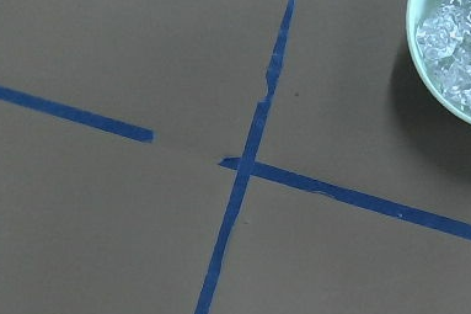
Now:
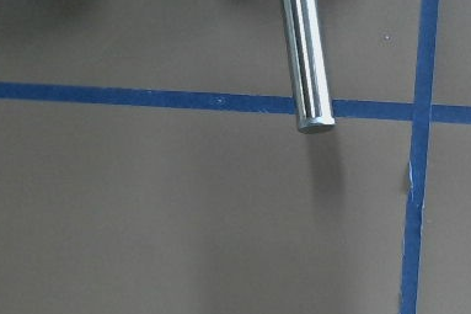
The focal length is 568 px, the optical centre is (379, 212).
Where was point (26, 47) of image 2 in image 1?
out of view
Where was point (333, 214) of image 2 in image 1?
out of view
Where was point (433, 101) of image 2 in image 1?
out of view
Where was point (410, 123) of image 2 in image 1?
out of view
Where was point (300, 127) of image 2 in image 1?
out of view
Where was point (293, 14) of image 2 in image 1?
out of view
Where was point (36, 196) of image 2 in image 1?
out of view
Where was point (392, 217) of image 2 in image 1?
out of view
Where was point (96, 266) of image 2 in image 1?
out of view
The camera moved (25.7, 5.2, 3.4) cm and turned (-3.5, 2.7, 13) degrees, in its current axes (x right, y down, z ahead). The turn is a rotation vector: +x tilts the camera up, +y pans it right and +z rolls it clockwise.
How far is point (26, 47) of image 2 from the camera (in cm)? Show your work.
Same point in image 1: out of view, so can't triangulate
Depth ≈ 34.2 cm
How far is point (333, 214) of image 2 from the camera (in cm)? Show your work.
Same point in image 1: out of view, so can't triangulate
Depth ≈ 33.4 cm
